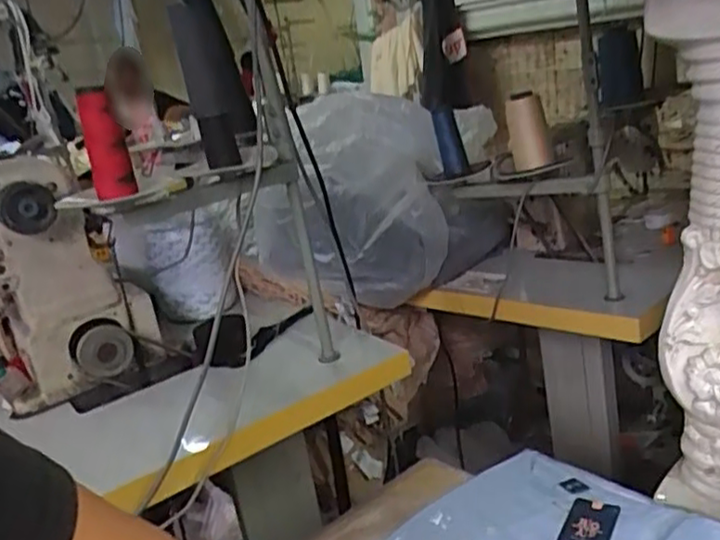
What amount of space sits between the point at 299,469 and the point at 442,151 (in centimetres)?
53.9

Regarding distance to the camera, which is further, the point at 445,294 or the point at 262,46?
the point at 445,294

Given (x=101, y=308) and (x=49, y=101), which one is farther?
(x=49, y=101)

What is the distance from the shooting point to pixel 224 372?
933 mm

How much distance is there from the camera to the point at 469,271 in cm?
120.4

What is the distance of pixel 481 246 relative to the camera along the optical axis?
1.191 meters

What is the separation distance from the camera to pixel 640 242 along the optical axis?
3.730 feet

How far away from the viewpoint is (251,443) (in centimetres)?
79.1

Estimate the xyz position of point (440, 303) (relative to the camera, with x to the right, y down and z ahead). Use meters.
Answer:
(0.131, 0.055, 1.093)

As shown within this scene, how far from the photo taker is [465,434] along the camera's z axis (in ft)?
4.572

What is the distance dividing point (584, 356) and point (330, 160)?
0.504 meters

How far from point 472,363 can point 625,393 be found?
46.0 cm

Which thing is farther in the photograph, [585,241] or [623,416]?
[623,416]

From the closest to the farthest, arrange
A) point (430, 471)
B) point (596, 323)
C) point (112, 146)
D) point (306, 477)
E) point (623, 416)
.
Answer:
point (112, 146), point (430, 471), point (596, 323), point (306, 477), point (623, 416)

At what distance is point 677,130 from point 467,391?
29.45 inches

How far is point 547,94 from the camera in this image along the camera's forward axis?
2.036 metres

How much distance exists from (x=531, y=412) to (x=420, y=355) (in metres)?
0.577

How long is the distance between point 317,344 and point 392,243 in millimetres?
233

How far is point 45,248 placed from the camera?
89.7 cm

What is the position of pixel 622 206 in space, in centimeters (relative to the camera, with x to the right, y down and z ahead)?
(53.2, -12.9, 133.7)

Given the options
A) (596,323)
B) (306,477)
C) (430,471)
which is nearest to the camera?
(430,471)

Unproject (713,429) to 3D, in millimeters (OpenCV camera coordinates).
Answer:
(350, 157, 646)

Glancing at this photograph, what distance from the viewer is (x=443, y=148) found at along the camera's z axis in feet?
3.325
